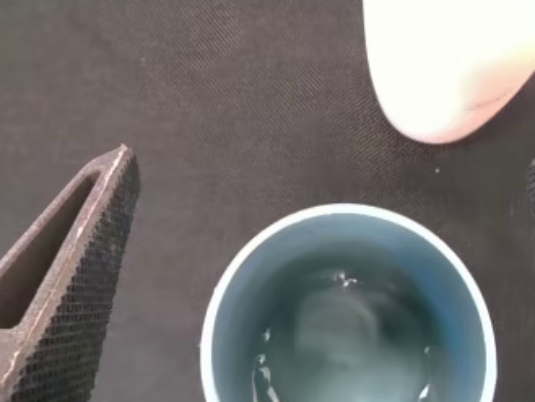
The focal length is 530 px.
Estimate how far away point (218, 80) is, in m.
0.283
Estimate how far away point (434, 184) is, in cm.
24.5
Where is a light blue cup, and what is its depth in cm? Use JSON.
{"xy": [350, 350], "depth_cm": 21.6}
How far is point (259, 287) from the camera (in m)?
0.170
